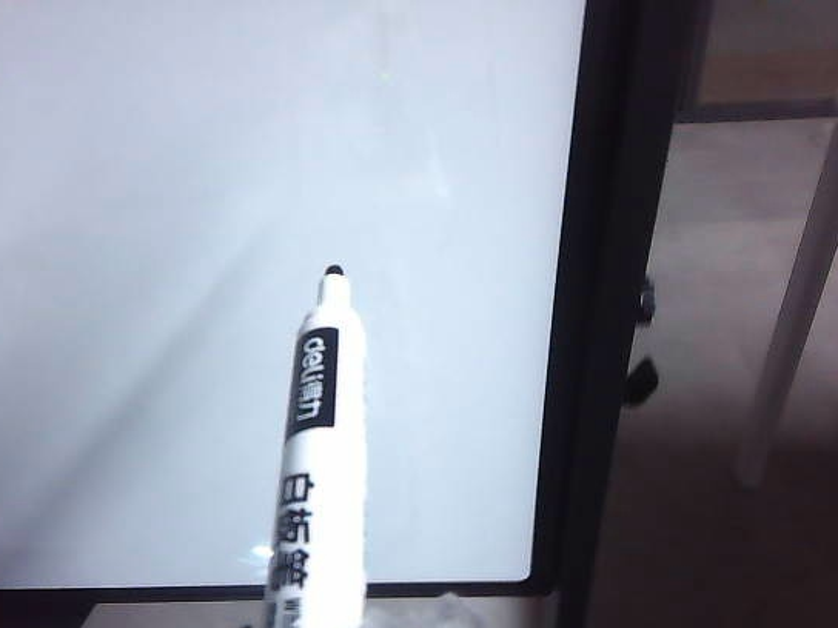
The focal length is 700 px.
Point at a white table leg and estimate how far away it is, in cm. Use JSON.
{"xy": [778, 377], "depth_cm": 124.4}
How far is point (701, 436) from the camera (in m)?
1.50
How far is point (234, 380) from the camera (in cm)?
38.5
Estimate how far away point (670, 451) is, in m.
1.47
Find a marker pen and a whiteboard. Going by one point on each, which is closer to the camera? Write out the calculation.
Marker pen: at (316, 581), depth ≈ 10.0 cm
Whiteboard: at (128, 185), depth ≈ 31.5 cm
Compare the depths: 10.0 < 31.5
Closer to the camera: marker pen
